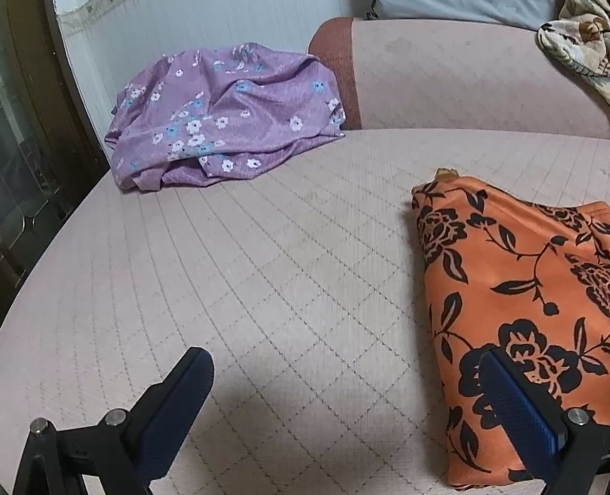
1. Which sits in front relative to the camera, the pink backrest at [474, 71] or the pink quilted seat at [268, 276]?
Weighing the pink backrest at [474, 71] against the pink quilted seat at [268, 276] for camera distance, the nearer is the pink quilted seat.
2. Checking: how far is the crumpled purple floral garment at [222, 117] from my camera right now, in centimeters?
From where the picture was taken, the crumpled purple floral garment at [222, 117] is about 47.2 cm away.
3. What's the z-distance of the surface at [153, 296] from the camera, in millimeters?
The distance between the lens and the surface at [153, 296] is 326 mm.
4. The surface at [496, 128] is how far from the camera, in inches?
The z-distance from the camera to the surface at [496, 128] is 20.2 in.
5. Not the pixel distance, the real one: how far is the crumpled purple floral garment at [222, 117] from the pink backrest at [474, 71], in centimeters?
The crumpled purple floral garment at [222, 117] and the pink backrest at [474, 71] sit about 46.8 cm from each other.
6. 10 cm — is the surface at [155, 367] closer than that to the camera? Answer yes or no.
no
